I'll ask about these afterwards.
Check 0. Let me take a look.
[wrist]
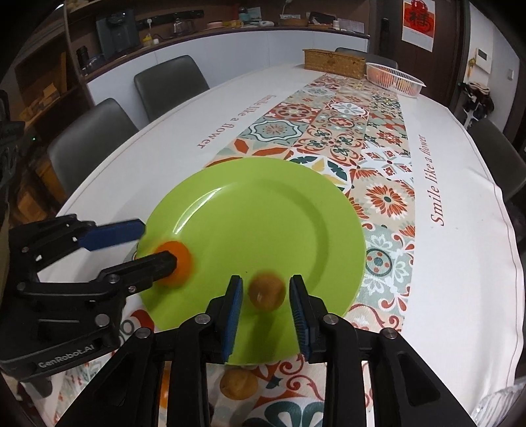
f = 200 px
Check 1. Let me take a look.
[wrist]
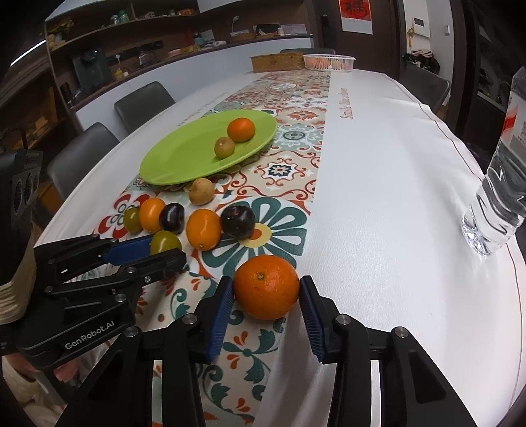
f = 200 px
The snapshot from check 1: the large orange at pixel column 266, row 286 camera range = 10.3 centimetres
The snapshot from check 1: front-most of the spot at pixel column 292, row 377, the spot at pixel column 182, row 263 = the spot at pixel column 292, row 377
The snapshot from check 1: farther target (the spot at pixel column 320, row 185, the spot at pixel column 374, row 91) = the spot at pixel column 374, row 91
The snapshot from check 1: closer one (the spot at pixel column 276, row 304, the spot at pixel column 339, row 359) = the spot at pixel column 339, row 359
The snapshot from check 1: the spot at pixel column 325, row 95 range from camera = 40.2 centimetres
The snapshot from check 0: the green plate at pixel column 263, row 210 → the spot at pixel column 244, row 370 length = 15.1 centimetres
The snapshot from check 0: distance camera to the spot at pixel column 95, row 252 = 20.2 centimetres
